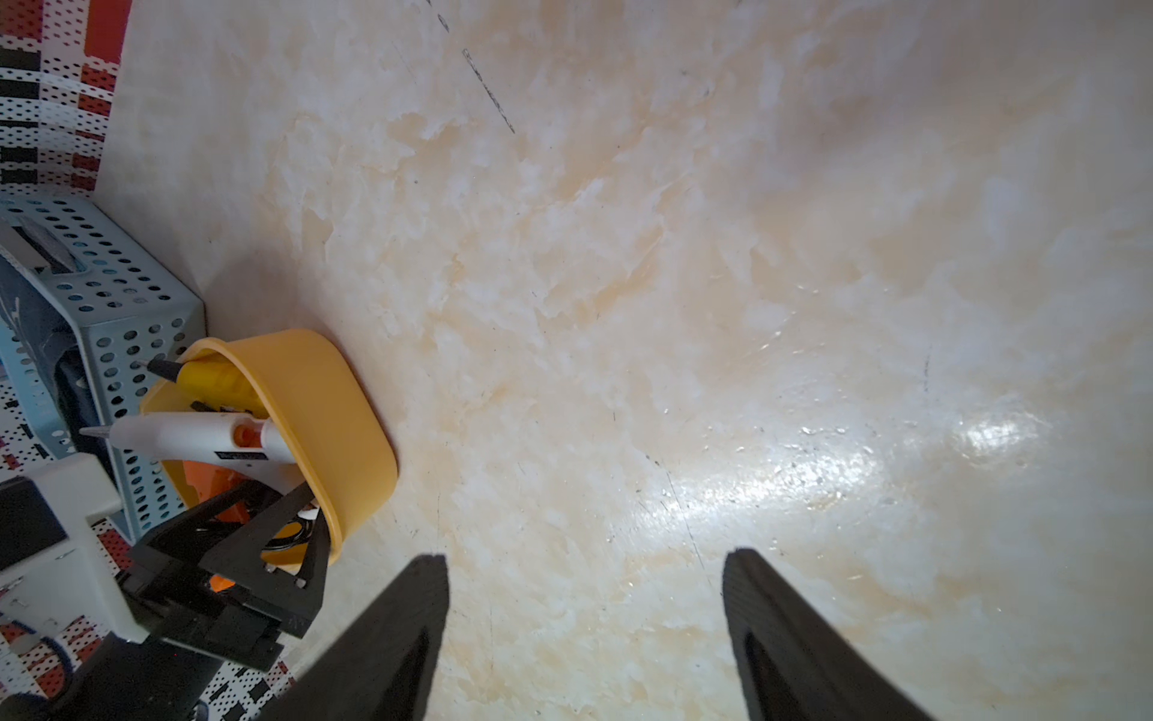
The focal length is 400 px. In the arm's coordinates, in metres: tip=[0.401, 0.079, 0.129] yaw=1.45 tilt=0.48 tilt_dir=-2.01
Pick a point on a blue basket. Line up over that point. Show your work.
Blue basket: at (134, 313)
Where the gripper would land: (690, 393)
Error right in the image ≈ -0.435 m
Error up in the image ≈ 0.003 m
Image right, in the arm's axes = (cos(yaw), sin(yaw)) = (cos(1.45), sin(1.45)) = (0.121, 0.993)
Image up, in the arm's axes = (-sin(yaw), cos(yaw)) = (-0.993, 0.121)
Move = error right · image right + error up · image up = -0.435 · (0.121, 0.993) + 0.003 · (-0.993, 0.121) = (-0.056, -0.432) m
Target = tip + move = (0.401, 0.079) + (-0.056, -0.432) = (0.345, -0.353) m
Distance to move = √((-0.056)² + (-0.432)²) = 0.436 m
Lined up before moving (within 0.02 m)? 0.436 ≥ 0.02, so no
